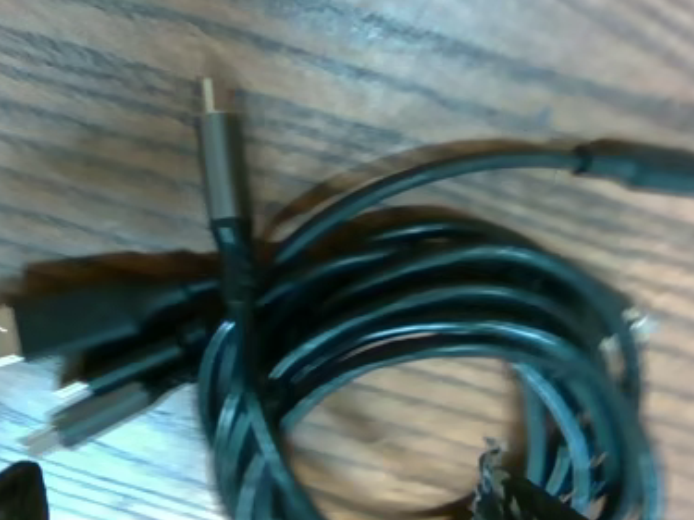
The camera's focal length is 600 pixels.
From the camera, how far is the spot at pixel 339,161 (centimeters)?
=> Approximately 13.1 cm.
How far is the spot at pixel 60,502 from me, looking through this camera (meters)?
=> 0.145 m, roughly.
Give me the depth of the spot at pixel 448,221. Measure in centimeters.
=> Its depth is about 14.0 cm.
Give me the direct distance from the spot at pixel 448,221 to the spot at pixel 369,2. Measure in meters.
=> Roughly 0.049 m.
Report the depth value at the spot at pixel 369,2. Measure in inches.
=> Close to 4.8 in.
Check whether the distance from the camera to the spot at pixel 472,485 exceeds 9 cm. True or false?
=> True.
